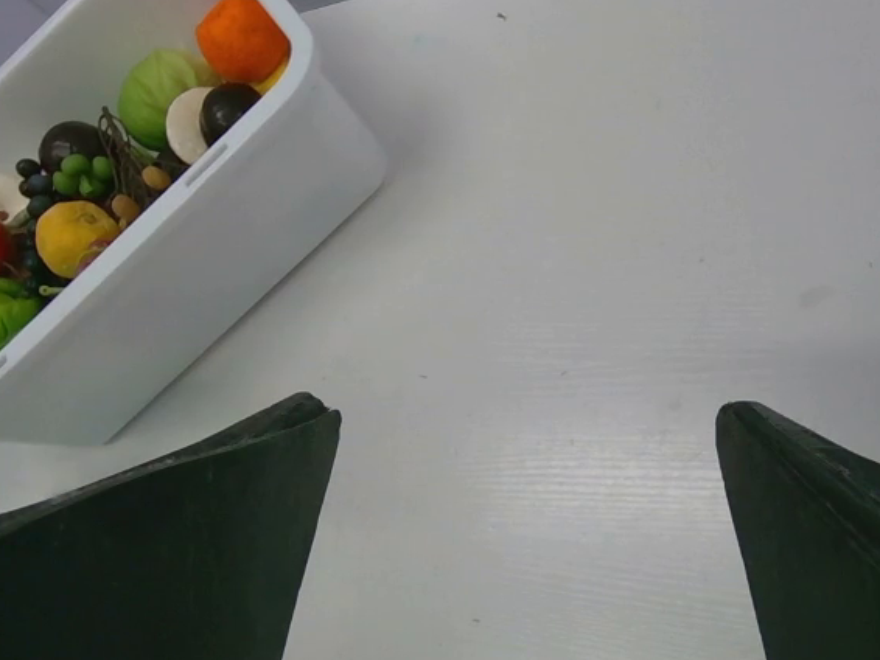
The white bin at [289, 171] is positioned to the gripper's left.
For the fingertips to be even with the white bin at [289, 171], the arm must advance 317 millimeters.
